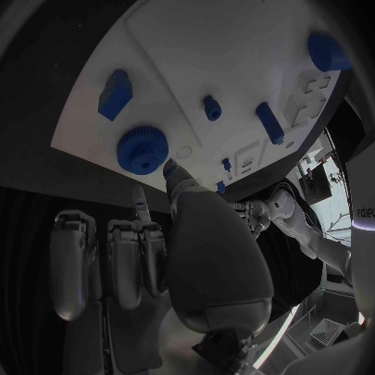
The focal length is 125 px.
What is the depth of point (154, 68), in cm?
6.8
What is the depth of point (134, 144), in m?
0.115
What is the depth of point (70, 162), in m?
0.122
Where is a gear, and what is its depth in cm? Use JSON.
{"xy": [142, 150], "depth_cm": 11.9}
